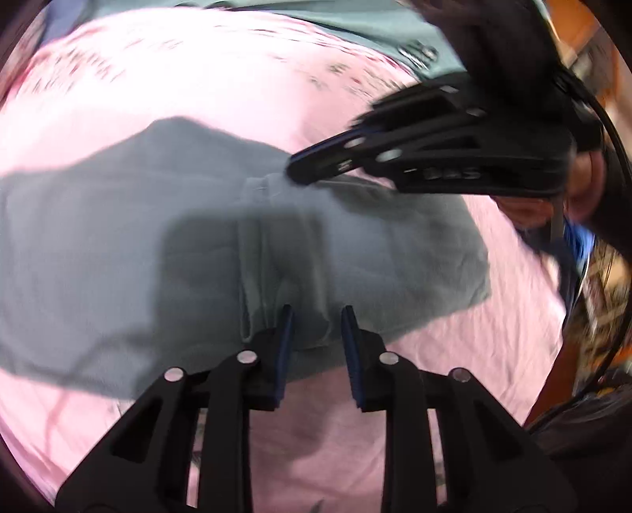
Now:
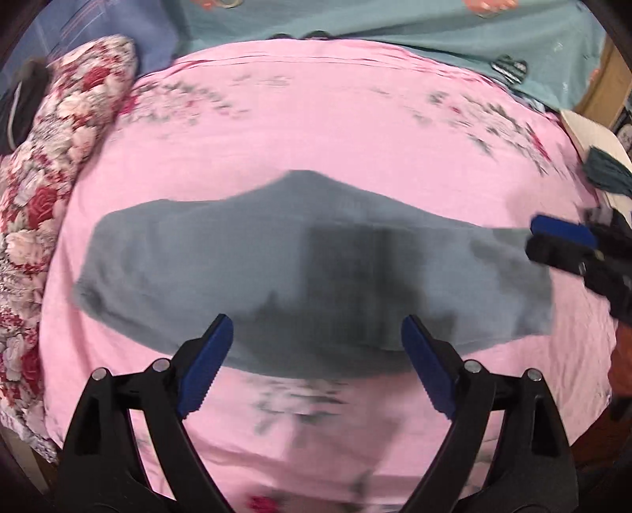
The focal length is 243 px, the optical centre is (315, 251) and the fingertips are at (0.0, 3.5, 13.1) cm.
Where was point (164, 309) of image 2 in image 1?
[11, 316]
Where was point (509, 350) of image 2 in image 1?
[444, 328]
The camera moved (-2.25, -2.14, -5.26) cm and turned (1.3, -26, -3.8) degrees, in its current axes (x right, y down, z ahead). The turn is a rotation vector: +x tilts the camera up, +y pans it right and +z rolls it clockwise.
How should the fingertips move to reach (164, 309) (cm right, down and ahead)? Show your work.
Same point in image 1: (11, 316)
Lens distortion: too large to triangulate
Estimated depth ≈ 17.8 cm
Right of the camera ≈ -13.2 cm
Down from the camera ≈ 5.1 cm
From the fingertips = (right, down, depth) - fingertips = (-13.2, 5.1, 17.8) - (0.0, 3.5, 13.1) = (-13.2, 1.6, 4.7) cm
Is that point where the fingertips would close? no
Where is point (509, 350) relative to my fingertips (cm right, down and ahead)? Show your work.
Same point in image 1: (444, 328)
Lens distortion: too large to triangulate
Estimated depth ≈ 16.9 cm
Right of the camera ≈ 19.3 cm
Down from the camera ≈ 9.8 cm
From the fingertips = (right, down, depth) - fingertips = (19.3, 9.8, 16.9) - (0.0, 3.5, 13.1) = (19.3, 6.3, 3.8) cm
Is that point where the fingertips would close? no
